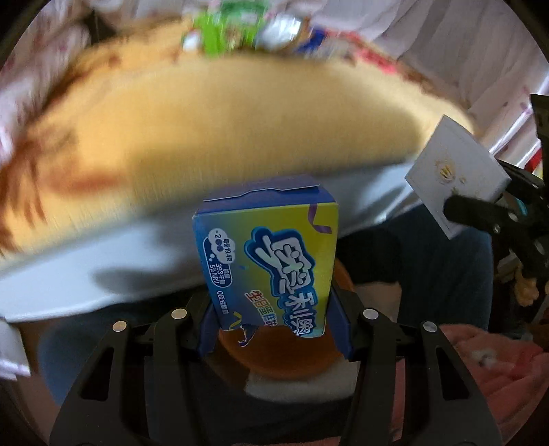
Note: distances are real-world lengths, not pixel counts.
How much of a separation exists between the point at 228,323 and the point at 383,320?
0.07 metres

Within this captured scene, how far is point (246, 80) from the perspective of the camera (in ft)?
0.52

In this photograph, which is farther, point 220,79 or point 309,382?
point 309,382

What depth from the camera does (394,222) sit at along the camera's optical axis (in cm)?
40.9

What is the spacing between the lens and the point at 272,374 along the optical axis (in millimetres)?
255

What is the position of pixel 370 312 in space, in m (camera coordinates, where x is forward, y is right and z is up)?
(0.070, 0.036, -0.034)

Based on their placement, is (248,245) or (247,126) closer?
(248,245)

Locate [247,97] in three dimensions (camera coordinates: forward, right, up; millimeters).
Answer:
(146, -22, 101)

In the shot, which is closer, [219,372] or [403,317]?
[219,372]

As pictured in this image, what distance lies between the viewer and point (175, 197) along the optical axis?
0.14 meters

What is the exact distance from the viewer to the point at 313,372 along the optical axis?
264mm

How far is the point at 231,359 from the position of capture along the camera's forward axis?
10.58 inches

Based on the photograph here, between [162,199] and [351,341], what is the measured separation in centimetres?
13.9

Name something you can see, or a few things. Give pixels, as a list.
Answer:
- orange round container (278, 357)
- pink fleece sleeve (498, 371)

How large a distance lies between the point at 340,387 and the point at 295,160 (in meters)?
0.32

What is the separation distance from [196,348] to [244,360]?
10.41 inches

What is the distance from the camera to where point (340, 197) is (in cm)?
33.7

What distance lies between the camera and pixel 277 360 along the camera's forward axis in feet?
0.93
